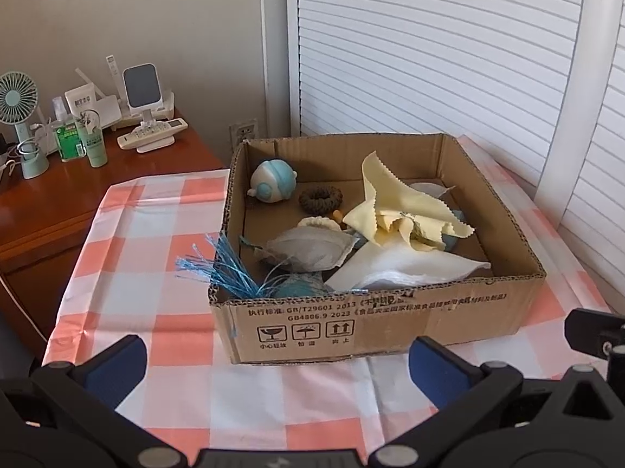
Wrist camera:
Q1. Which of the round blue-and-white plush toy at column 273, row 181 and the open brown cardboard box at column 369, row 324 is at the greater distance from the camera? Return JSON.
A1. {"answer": "round blue-and-white plush toy"}

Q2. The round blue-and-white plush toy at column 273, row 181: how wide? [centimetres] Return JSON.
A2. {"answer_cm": 5.0}

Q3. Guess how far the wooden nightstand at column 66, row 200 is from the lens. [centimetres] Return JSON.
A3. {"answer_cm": 61.5}

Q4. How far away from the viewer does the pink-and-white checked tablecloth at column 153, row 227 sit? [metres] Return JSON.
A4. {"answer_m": 0.455}

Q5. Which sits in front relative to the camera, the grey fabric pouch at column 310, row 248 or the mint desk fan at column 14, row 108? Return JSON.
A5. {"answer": "grey fabric pouch"}

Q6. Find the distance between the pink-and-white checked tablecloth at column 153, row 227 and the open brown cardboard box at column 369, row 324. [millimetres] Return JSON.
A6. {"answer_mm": 283}

